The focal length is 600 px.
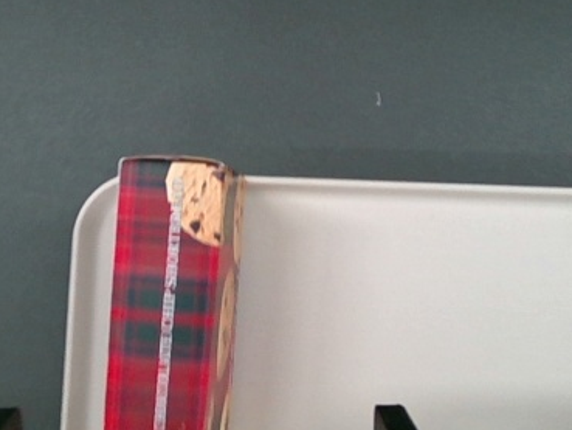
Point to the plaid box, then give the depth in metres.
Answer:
(165, 364), 0.192 metres

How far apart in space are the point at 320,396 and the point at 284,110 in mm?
137

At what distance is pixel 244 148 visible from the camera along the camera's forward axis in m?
0.294

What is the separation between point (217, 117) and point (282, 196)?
2.02 inches

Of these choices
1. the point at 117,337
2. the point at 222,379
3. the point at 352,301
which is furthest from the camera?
the point at 352,301

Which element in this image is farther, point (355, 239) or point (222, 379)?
point (355, 239)

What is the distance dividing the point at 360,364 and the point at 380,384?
0.013m

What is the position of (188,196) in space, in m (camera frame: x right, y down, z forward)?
(-0.032, -0.006, 0.197)

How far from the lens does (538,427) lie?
0.924ft

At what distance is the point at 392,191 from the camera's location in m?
0.291

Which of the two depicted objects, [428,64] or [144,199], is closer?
[144,199]

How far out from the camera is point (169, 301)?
0.636 feet

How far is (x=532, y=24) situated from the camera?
303 mm

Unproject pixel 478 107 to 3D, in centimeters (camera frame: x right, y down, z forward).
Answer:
(9.2, -5.2, 29.8)

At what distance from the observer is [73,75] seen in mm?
297

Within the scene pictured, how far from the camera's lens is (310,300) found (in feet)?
0.936

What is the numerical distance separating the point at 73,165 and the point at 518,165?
0.710ft

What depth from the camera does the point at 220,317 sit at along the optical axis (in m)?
0.212
